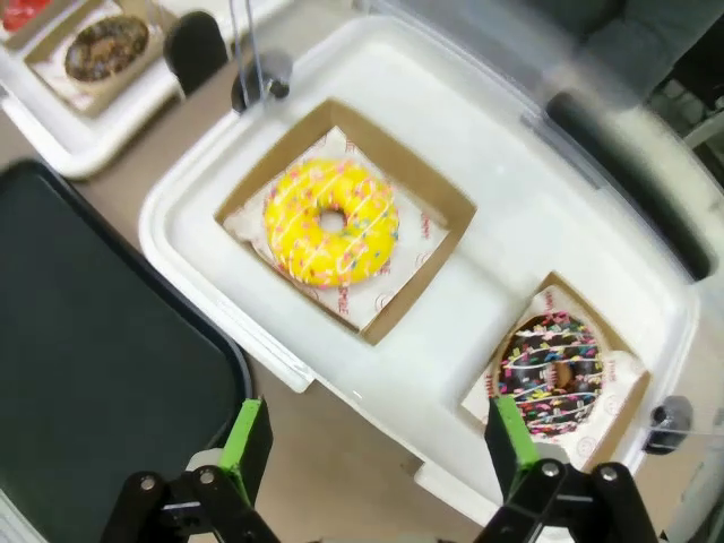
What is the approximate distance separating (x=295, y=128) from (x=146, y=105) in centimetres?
13.4

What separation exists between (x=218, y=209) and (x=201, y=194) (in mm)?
37

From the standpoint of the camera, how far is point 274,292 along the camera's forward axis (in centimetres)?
28.7

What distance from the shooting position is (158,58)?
0.306m

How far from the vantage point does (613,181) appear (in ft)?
0.405

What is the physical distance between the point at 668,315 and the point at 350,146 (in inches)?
13.43

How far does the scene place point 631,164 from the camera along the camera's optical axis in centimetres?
11.6

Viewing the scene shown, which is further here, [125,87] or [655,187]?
[125,87]

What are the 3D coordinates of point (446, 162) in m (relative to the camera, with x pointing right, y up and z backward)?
(0.070, 0.099, -0.329)

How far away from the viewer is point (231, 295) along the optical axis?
28.1cm

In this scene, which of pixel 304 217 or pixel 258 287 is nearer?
pixel 304 217

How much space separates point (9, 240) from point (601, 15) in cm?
62.6

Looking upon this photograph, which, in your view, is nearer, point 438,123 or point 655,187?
point 655,187

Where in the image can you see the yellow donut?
(329, 220)

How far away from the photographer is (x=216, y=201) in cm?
29.5

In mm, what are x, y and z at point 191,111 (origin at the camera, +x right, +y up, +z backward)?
(-149, 147, -313)

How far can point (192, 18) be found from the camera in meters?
0.251

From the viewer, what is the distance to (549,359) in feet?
0.869
